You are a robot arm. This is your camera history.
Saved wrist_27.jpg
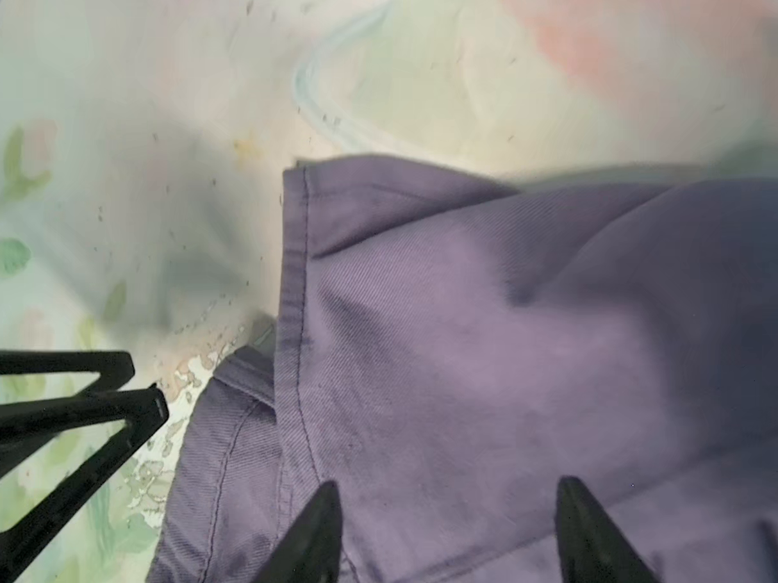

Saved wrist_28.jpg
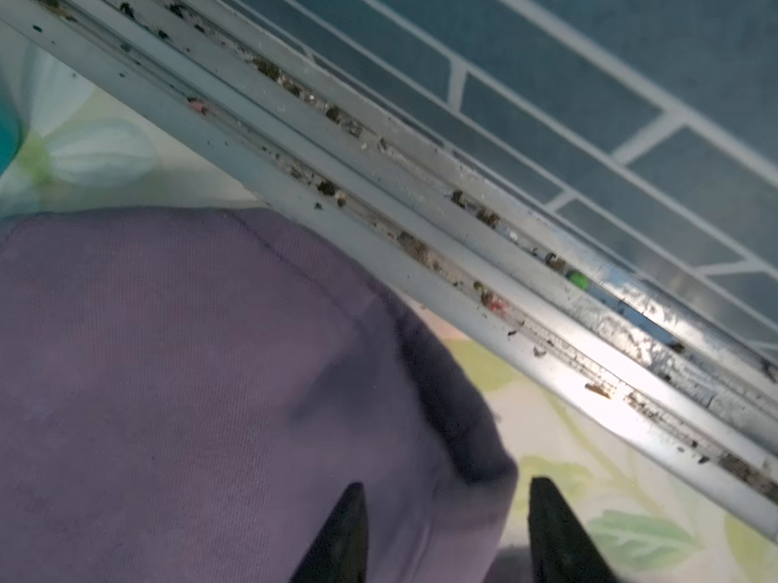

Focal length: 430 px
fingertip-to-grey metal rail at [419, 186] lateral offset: left 1.0 centimetres
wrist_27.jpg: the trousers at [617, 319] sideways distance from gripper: right 6.9 centimetres
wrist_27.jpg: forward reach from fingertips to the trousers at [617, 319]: 7.6 centimetres
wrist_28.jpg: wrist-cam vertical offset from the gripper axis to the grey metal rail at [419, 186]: up 1.0 centimetres
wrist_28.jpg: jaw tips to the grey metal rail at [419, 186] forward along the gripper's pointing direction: 16.8 centimetres
